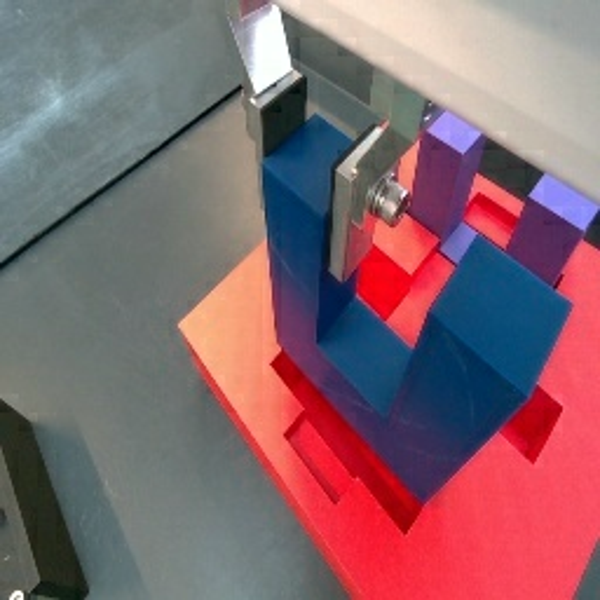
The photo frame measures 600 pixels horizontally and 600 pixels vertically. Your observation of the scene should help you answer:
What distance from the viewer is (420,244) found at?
26.1 cm

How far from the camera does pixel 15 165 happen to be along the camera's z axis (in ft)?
1.204

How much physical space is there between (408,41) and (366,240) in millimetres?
73

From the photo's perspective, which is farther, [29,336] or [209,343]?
[29,336]

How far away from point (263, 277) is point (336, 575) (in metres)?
0.151

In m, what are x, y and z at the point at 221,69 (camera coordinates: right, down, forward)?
(-0.090, -0.216, 0.454)

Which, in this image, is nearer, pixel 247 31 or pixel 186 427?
pixel 247 31

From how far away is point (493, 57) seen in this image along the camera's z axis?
0.061 m

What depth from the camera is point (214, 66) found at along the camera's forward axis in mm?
450

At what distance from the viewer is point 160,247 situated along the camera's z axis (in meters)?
0.357

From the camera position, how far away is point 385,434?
174mm

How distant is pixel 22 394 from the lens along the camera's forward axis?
0.298 metres

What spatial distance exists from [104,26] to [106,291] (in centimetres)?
23.2

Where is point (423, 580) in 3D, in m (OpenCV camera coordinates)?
(0.061, 0.099, 0.171)

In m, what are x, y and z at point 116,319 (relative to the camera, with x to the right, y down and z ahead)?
(-0.157, 0.013, 0.323)

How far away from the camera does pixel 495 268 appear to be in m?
0.113

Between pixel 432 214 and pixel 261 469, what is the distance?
7.13 inches

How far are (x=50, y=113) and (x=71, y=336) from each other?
0.191 meters

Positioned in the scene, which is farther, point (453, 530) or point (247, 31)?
point (453, 530)

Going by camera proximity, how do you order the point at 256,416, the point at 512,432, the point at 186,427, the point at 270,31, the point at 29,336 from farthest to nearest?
the point at 29,336
the point at 186,427
the point at 512,432
the point at 256,416
the point at 270,31

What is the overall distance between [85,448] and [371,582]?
218 mm

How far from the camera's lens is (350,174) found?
0.111 metres

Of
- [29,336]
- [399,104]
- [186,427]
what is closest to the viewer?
[399,104]
